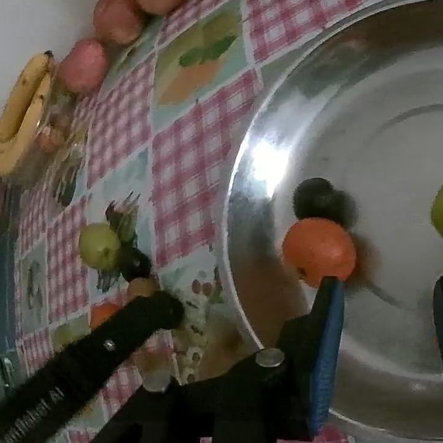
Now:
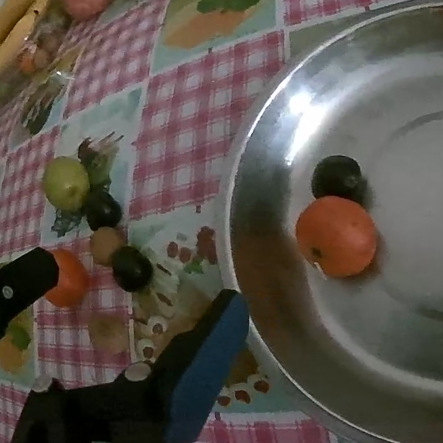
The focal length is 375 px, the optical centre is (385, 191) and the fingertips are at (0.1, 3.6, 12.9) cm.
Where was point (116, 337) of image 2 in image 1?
[162, 370]
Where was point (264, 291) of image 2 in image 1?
[269, 311]
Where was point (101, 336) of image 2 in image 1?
[148, 372]
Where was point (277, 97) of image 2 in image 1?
[251, 136]
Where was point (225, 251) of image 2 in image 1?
[229, 283]
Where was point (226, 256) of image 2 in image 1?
[230, 287]
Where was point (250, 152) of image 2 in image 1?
[237, 192]
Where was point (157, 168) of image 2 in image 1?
[173, 218]
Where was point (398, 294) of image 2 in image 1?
[386, 296]
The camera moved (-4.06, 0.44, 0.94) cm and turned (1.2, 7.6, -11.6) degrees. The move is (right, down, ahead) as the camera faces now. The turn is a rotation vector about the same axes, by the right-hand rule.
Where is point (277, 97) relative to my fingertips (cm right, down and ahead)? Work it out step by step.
In image 1: (251, 136)
Lens distortion: small
Without the rotation = (251, 136) rotated by (-1.2, -7.6, 11.6) degrees = (207, 109)
Parallax in x = 207 − 277 = -70 px
Pixels from centre = 207 − 385 = -178 px
Depth = (focal length × move right − pixels from centre × move ahead) / parallax = (375 × (-4.06) − (-178) × 0.94) / (-70) = (-1522.5 − (-167.32)) / (-70) = -1355.18 / (-70) = 19.4 cm
Right of the camera ≈ -5.8 cm
Down from the camera ≈ -5.1 cm
Offset = (right, down, depth) − fingertips = (-5.8, -5.1, 19.4) − (0.1, 3.6, 12.9) = (-5.9, -8.7, 6.5) cm
Between the fingers? no
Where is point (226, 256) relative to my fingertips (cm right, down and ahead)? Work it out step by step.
In image 1: (230, 287)
Lens distortion: too large to triangulate
Estimated depth ≈ 15.4 cm
Right of the camera ≈ -7.0 cm
Down from the camera ≈ 2.9 cm
Offset = (right, down, depth) − fingertips = (-7.0, 2.9, 15.4) − (0.1, 3.6, 12.9) = (-7.1, -0.7, 2.5) cm
Between the fingers? no
